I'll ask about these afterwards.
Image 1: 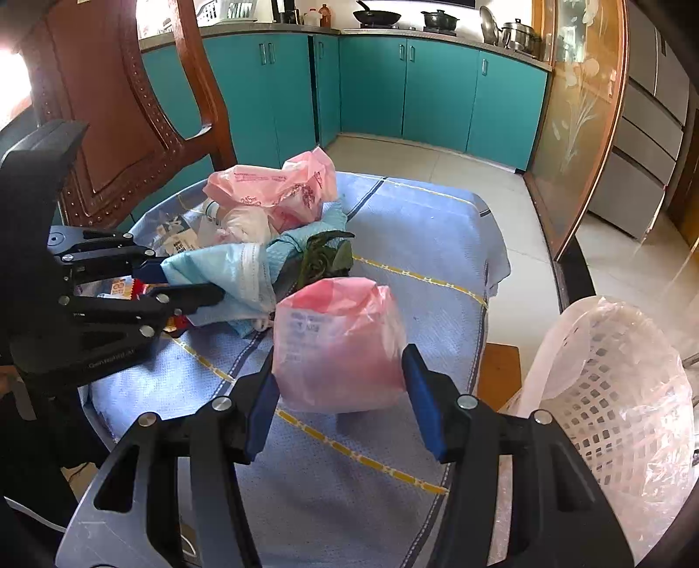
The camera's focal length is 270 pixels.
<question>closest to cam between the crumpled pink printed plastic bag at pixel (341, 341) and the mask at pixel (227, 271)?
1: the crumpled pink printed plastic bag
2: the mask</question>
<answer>1</answer>
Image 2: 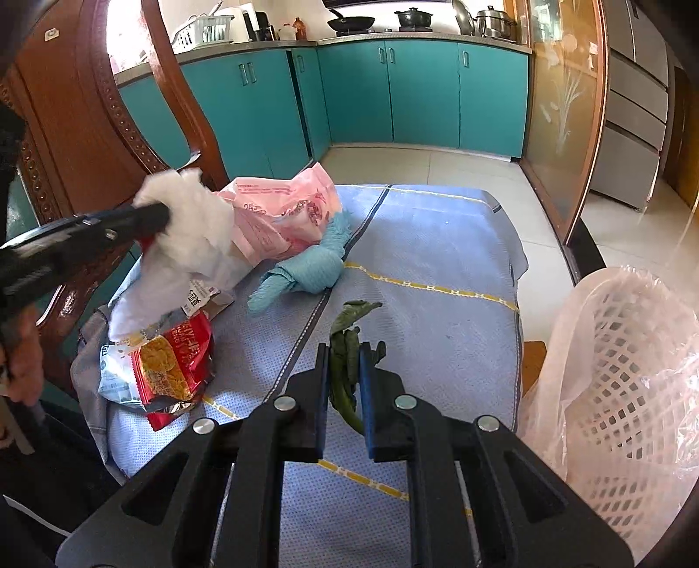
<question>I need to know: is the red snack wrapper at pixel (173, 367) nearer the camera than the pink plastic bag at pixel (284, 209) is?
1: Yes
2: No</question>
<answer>1</answer>
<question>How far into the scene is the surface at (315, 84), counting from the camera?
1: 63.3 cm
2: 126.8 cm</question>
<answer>2</answer>
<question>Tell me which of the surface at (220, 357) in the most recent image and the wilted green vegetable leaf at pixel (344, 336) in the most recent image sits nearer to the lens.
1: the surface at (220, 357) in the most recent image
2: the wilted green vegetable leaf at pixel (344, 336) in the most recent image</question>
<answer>2</answer>
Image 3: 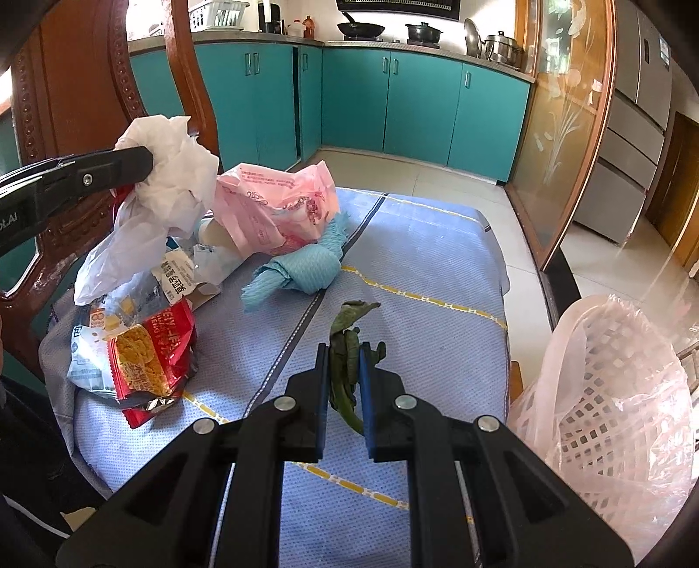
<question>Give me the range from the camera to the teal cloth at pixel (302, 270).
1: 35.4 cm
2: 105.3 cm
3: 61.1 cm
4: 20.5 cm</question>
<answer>4</answer>
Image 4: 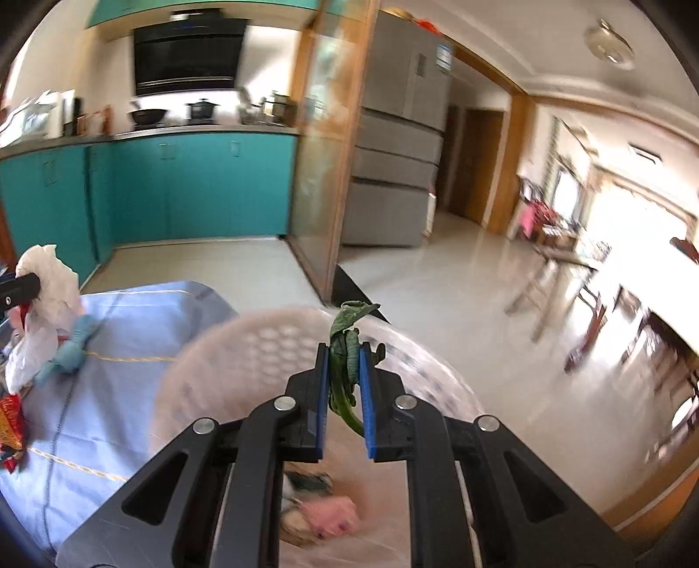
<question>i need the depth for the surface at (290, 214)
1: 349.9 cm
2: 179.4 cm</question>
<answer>2</answer>
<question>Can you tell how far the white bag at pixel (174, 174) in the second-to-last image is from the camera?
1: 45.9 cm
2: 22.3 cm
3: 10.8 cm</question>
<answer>3</answer>
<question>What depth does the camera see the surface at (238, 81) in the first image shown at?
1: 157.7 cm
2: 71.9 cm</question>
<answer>2</answer>
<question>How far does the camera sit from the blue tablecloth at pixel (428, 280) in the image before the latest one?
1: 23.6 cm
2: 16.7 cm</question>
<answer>1</answer>
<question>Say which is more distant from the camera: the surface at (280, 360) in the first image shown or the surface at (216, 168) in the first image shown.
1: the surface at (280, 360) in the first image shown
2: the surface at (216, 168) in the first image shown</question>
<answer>2</answer>
